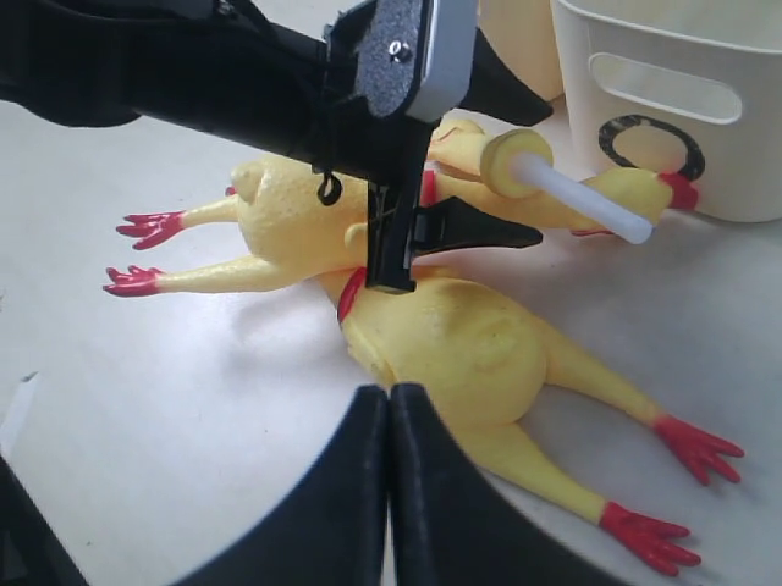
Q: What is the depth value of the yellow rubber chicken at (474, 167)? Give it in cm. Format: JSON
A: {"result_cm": 36.5}
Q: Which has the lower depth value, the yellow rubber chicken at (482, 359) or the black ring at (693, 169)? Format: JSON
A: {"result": "yellow rubber chicken"}
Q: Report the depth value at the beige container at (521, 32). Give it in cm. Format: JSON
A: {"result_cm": 40.4}
